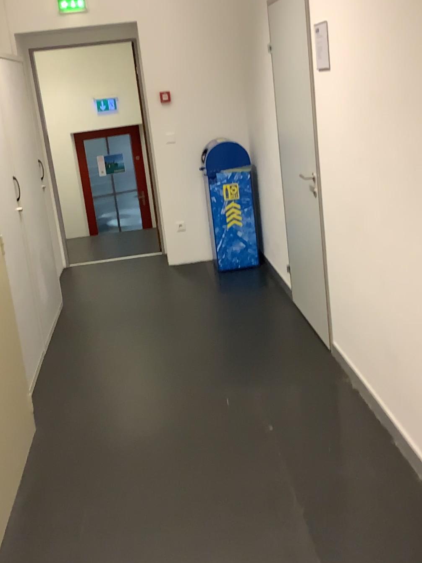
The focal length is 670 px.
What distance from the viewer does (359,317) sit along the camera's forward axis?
3157 mm

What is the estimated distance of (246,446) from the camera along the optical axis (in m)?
3.02

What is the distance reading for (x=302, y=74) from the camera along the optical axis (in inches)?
141

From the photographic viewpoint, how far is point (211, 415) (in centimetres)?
333

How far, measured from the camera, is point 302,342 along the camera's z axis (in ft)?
13.5

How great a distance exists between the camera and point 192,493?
2.72 metres

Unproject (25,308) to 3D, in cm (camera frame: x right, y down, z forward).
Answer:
(-108, 15, 394)

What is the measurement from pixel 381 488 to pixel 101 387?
1691 mm

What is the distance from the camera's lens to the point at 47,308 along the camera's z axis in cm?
464

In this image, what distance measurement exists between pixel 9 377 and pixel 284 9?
251 centimetres

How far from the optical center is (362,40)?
2544mm

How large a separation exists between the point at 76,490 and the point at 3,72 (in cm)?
269

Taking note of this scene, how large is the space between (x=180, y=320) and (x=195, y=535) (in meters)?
2.29

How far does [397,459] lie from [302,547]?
2.12 feet

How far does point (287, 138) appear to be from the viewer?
428cm

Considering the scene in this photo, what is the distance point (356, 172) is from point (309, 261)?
1.11 m

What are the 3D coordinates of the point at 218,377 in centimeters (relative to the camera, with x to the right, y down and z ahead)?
(4, 53, 374)

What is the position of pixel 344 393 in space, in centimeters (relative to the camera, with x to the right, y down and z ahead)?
(67, 56, 341)
